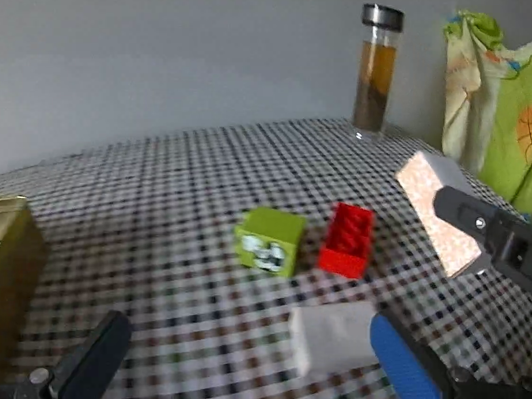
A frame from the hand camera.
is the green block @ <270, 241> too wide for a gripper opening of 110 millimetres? Nope
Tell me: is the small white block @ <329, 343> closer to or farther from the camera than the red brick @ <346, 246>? Closer
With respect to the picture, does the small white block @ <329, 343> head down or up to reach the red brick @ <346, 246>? Up
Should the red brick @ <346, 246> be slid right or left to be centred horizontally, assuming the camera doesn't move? Left
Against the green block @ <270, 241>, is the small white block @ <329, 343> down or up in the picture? Down
